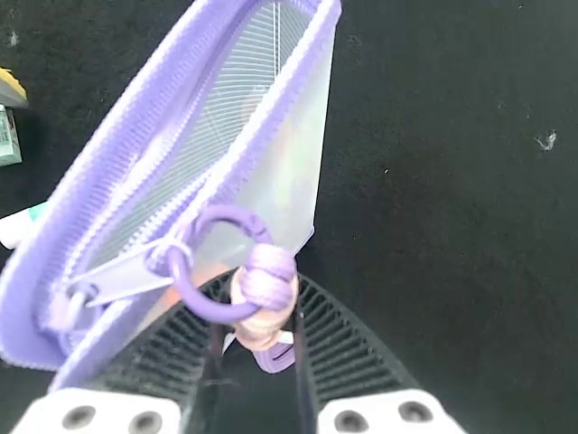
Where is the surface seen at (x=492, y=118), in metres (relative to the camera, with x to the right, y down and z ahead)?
(0.178, -0.090, 0.372)

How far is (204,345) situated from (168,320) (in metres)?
0.014

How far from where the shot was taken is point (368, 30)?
1.204ft

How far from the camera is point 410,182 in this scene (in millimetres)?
344

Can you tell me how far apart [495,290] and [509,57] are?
0.223 metres

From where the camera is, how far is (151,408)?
7.5 centimetres

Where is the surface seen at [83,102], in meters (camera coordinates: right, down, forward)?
(-0.160, -0.086, 0.305)

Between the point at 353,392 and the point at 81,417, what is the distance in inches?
2.05

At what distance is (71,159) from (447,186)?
29.7 centimetres

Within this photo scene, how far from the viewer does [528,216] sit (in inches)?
14.08

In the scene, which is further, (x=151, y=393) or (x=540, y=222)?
(x=540, y=222)

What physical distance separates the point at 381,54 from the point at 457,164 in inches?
4.65

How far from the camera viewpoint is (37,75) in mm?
303

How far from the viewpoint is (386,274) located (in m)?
0.323

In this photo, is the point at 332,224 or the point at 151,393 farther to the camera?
the point at 332,224

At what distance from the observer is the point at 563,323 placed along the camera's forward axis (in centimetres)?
34.1

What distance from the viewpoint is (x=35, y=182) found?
0.944 feet

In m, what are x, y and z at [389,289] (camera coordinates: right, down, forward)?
(0.073, 0.057, 0.321)

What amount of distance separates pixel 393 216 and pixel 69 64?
277 mm

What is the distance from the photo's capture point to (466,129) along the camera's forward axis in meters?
0.365
